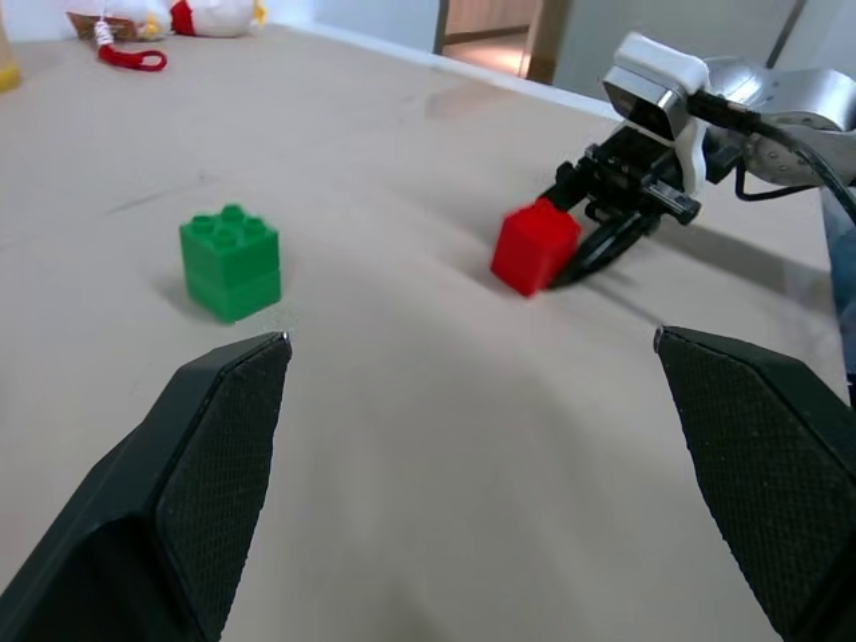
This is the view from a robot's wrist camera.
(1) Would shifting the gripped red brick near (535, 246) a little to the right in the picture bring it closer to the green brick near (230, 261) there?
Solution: no
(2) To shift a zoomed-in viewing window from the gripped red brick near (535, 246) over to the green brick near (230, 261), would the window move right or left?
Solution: left
